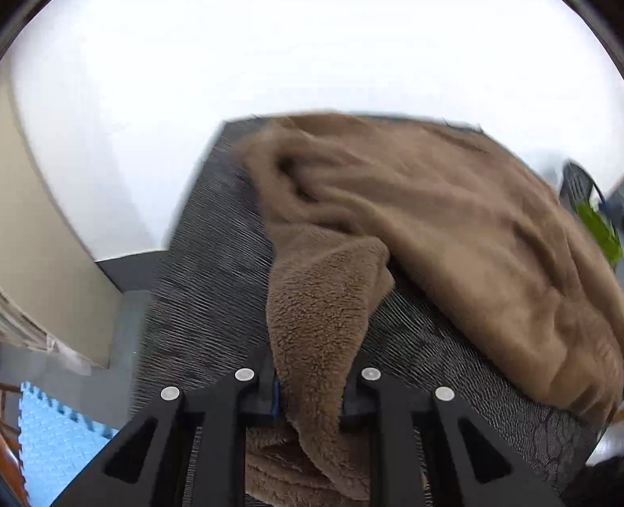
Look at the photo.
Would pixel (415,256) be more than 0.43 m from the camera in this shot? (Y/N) N
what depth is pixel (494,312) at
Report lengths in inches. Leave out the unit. 6.5
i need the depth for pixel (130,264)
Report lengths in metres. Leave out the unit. 0.809
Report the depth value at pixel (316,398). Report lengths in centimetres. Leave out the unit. 7.2
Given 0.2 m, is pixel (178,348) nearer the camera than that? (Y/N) Y
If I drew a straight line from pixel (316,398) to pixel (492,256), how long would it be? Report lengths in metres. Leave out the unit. 0.241
